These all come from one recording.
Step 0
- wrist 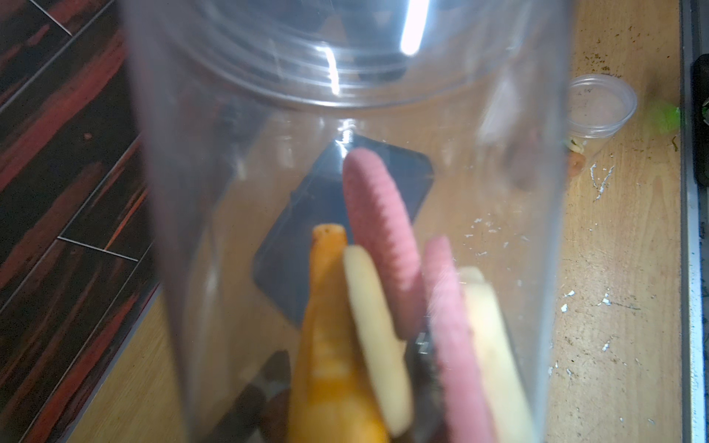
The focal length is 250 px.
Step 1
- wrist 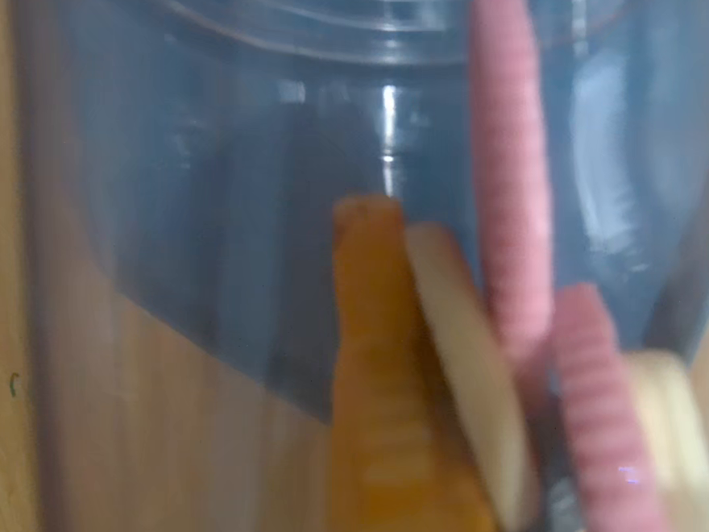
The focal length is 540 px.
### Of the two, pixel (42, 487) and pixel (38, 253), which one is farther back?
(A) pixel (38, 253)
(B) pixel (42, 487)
(B) pixel (42, 487)

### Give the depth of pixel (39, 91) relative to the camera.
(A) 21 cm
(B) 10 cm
(A) 21 cm

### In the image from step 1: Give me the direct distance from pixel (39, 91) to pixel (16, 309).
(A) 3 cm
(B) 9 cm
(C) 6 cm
(B) 9 cm

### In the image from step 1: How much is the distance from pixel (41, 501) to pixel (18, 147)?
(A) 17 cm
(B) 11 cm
(A) 17 cm

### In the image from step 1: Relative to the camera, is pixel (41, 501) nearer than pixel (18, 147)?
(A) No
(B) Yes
(A) No

